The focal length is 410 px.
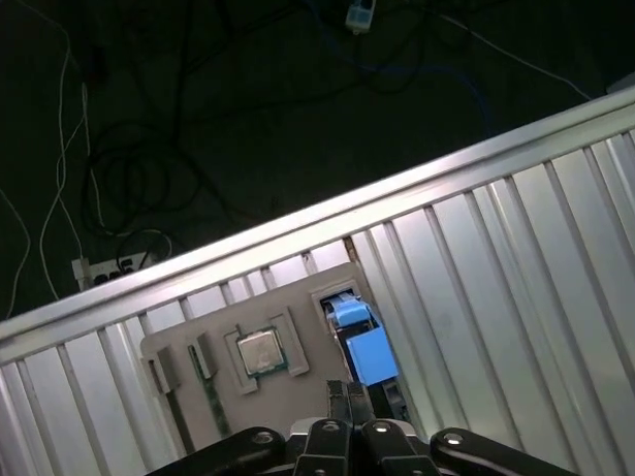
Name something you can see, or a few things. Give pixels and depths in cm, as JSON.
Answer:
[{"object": "square chip", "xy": [261, 351], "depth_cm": 34.7}]

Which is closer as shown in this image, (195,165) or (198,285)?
(198,285)

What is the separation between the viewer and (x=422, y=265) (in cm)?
37.0

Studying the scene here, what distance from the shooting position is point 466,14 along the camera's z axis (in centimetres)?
122.7

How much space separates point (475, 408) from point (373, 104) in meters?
1.017

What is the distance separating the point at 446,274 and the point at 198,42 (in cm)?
115.6

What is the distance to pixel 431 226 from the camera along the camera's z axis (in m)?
0.372

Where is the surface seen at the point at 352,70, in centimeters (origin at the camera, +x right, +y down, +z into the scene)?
(10.5, -50.0, 122.1)

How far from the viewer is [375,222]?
0.373m

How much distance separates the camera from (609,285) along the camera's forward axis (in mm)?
367

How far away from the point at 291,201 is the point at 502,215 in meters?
0.875

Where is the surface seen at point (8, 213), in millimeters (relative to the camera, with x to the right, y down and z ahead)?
(-937, -75, 1233)

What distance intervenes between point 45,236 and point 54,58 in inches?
21.41

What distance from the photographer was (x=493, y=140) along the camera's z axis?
14.71 inches

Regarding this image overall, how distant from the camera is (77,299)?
36.8 cm

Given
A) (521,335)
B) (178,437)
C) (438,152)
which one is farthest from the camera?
(438,152)

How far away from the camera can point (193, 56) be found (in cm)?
122.5
